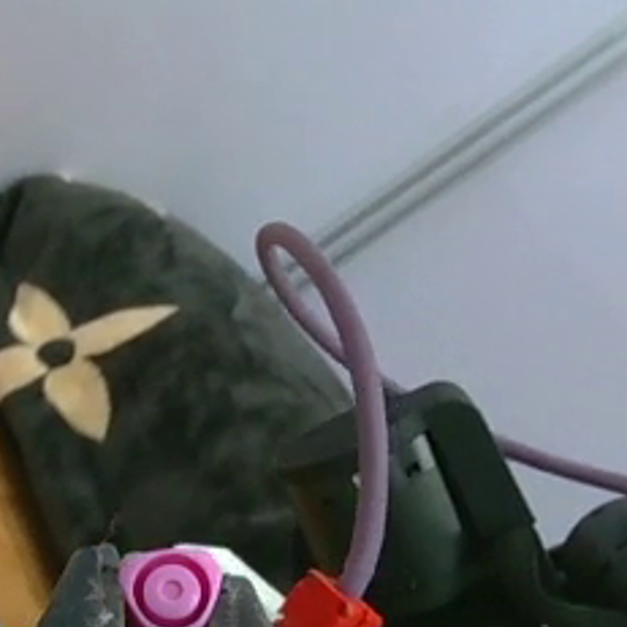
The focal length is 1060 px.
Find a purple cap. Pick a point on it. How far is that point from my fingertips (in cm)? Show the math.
Where the fingertips would meet: pixel (168, 592), depth ≈ 14.9 cm
Purple cap: pixel (172, 587), depth ≈ 12.9 cm
Forward = object depth − fingertip depth = 12.9 − 14.9 = -2.0 cm
Right of the fingertips ≈ 0.1 cm
Down from the fingertips ≈ -0.3 cm
Total distance = √(forward² + right² + down²) = √((-2.0)² + 0.1² + (-0.3)²) = 2.0 cm
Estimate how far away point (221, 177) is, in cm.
89.3
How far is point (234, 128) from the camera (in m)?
0.85
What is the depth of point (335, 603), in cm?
25.5
